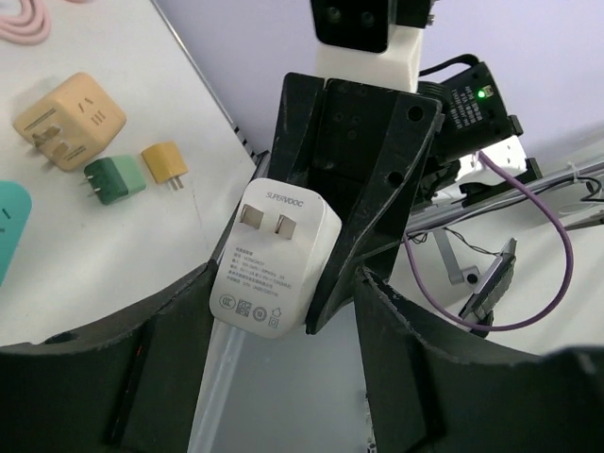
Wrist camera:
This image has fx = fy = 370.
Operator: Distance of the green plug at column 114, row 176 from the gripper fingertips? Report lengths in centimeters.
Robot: 27.6
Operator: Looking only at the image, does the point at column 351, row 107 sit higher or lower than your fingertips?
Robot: Higher
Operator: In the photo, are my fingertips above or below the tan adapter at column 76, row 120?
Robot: Below
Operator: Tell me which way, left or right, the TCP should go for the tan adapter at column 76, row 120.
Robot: left
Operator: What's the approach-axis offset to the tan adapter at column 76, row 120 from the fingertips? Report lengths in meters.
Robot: 0.176
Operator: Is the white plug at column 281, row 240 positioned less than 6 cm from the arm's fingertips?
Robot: Yes
